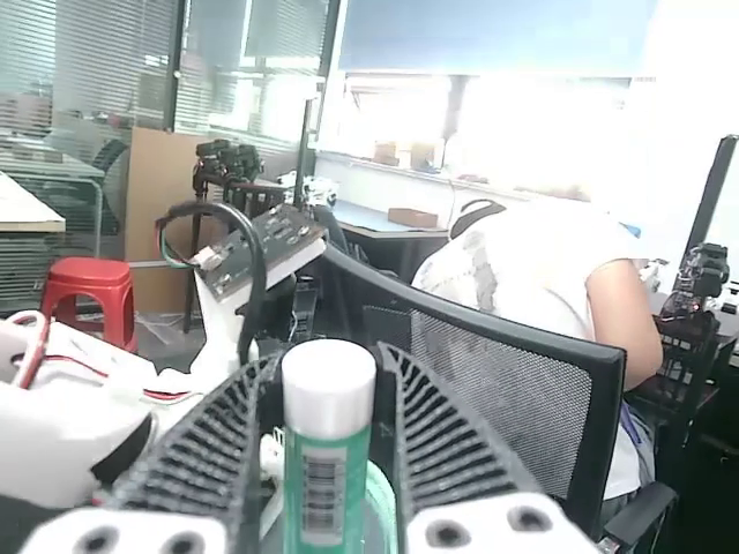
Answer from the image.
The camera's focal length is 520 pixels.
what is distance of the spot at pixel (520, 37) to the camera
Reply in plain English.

Close to 2.41 m.

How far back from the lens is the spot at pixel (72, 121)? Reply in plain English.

Its depth is about 2.54 m.

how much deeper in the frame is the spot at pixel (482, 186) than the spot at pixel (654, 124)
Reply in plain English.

By about 0.55 m.

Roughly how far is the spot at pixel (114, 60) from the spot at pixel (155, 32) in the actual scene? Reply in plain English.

About 0.25 m apart.

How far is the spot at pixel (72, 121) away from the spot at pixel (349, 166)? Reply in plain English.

About 1.47 m apart.

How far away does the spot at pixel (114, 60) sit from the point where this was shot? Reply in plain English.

About 2.58 m.

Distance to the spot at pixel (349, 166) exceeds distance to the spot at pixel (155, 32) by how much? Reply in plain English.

Depth difference is 0.52 m.

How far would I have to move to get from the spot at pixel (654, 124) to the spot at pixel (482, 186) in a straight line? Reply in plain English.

Roughly 0.78 m in a straight line.

